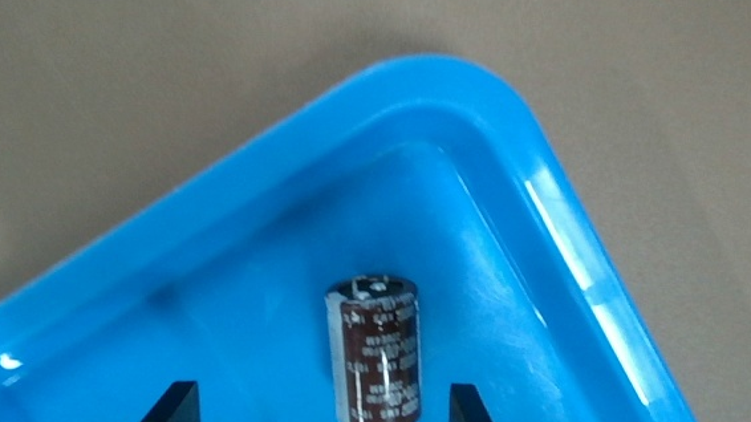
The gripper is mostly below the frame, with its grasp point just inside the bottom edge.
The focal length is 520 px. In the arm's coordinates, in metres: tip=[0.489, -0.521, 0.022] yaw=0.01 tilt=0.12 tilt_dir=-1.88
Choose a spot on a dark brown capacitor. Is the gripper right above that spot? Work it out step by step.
Dark brown capacitor: pixel (376, 354)
Where the gripper would land: (331, 376)
Offset right in the image: about 0.017 m
Offset up in the image: about 0.023 m
Image right, in the arm's axes = (cos(yaw), sin(yaw)) = (cos(0.01), sin(0.01)) = (1.000, 0.010)
Image up, in the arm's axes = (-sin(yaw), cos(yaw)) = (-0.010, 1.000)
Move = offset right * image right + offset up * image up = 0.017 * (1.000, 0.010) + 0.023 * (-0.010, 1.000) = (0.017, 0.023) m
Target = tip + move = (0.489, -0.521) + (0.017, 0.023) = (0.506, -0.498) m
Length of the move = sqrt(0.017^2 + 0.023^2) = 0.029 m
Lined up (within 0.02 m)? 0.029 >= 0.02, so no
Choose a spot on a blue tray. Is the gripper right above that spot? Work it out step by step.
Blue tray: pixel (551, 205)
Where the gripper would land: (331, 376)
Offset right in the image: about 0.067 m
Offset up in the image: about 0.069 m
Image right, in the arm's axes = (cos(yaw), sin(yaw)) = (cos(0.01), sin(0.01)) = (1.000, 0.010)
Image up, in the arm's axes = (-sin(yaw), cos(yaw)) = (-0.010, 1.000)
Move = offset right * image right + offset up * image up = 0.067 * (1.000, 0.010) + 0.069 * (-0.010, 1.000) = (0.066, 0.070) m
Target = tip + move = (0.489, -0.521) + (0.066, 0.070) = (0.555, -0.451) m
Length of the move = sqrt(0.066^2 + 0.070^2) = 0.096 m
Lined up (within 0.02 m)? 0.096 >= 0.02, so no
